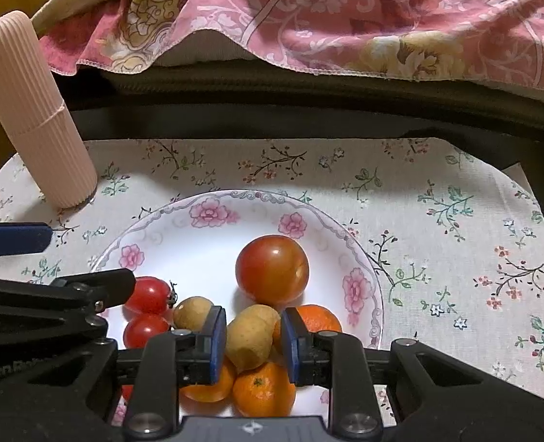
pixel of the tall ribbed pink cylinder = x=30, y=109
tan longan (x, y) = x=248, y=340
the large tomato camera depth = 19.1 centimeters
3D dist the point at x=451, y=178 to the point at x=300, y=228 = 13.2 centimeters
